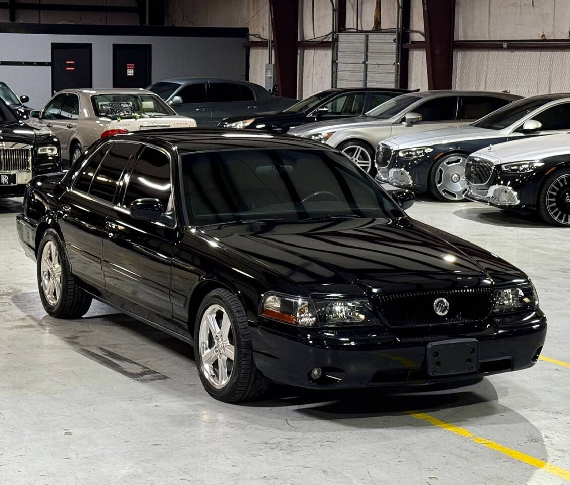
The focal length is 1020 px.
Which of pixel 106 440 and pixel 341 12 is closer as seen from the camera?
pixel 106 440

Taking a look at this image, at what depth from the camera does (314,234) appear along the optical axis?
5941 millimetres

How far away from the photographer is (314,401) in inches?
223

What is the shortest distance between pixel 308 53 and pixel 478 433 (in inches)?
955

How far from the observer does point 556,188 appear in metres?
12.9

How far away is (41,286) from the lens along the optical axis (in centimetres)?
776

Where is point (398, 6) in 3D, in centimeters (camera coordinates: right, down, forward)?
(272, -564, 2445)

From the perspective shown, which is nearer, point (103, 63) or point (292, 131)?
point (292, 131)

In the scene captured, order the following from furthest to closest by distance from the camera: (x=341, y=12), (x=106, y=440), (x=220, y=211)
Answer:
(x=341, y=12)
(x=220, y=211)
(x=106, y=440)

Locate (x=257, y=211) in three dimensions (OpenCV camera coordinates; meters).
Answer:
(-0.17, -0.19, 6.21)

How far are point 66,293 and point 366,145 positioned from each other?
33.5 ft

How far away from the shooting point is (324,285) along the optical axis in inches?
203

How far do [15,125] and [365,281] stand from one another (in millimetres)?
9662

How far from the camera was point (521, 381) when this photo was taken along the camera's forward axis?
20.4 feet

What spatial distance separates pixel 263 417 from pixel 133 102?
12710 mm

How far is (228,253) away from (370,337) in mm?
996

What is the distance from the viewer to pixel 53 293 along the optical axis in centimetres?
760

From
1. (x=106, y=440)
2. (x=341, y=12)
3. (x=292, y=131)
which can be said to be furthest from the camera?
(x=341, y=12)

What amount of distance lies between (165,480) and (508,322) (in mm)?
2041

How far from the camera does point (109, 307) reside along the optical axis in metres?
7.95

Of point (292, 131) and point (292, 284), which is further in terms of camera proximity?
point (292, 131)

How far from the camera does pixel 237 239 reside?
5777 millimetres

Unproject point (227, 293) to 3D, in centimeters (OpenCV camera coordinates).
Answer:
(-31, 27, 546)
